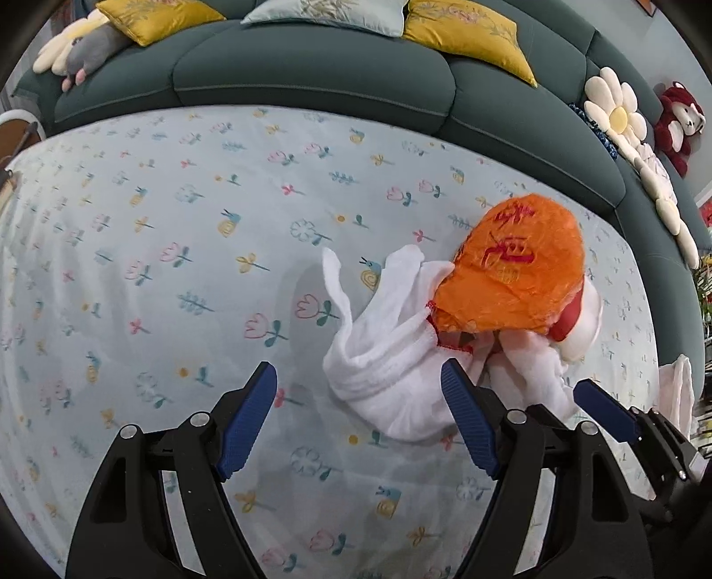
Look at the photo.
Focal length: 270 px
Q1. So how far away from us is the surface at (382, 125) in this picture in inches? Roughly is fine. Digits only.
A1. 9

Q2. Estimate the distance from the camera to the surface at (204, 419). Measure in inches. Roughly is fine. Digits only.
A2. 3

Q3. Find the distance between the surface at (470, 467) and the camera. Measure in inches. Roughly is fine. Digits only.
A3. 5

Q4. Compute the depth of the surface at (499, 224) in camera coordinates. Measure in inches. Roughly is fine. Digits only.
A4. 6

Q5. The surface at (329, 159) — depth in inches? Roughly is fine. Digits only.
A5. 8

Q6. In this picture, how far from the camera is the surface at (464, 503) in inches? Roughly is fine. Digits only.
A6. 5

